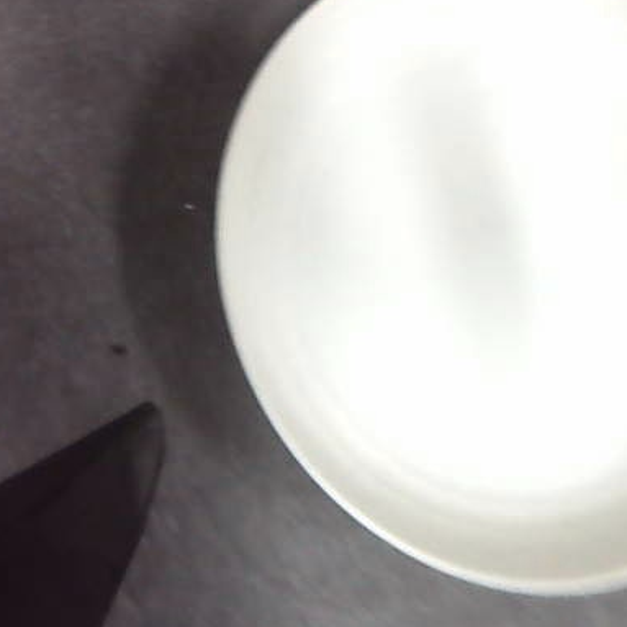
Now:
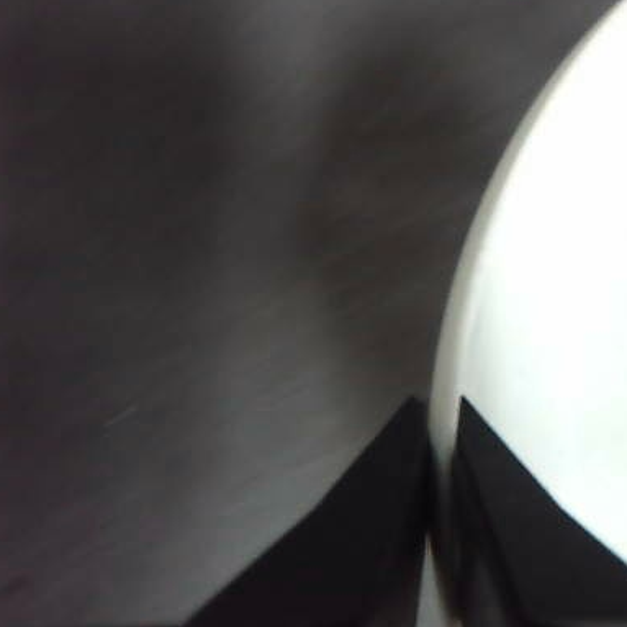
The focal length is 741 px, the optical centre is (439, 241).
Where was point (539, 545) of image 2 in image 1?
on the gripper
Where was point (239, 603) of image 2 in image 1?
on the gripper
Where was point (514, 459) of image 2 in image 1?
on the gripper
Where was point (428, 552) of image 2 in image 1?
on the gripper
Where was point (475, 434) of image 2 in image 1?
on the gripper
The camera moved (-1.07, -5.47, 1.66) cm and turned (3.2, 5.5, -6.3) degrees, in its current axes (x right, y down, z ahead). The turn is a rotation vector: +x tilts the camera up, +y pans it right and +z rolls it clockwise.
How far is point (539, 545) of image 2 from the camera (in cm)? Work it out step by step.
In image 1: it moves with the camera, so can't triangulate
Depth by eye ≈ 7.9 cm
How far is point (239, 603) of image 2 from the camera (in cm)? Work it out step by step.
In image 1: it moves with the camera, so can't triangulate
Depth by eye ≈ 7.0 cm
